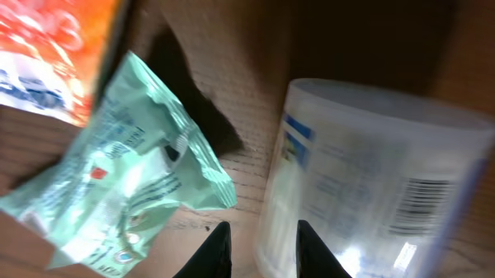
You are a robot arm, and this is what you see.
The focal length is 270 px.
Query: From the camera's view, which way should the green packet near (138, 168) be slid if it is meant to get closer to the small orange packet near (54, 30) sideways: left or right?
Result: Left
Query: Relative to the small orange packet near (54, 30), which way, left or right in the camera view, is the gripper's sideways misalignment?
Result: Right
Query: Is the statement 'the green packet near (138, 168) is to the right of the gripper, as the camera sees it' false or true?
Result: False
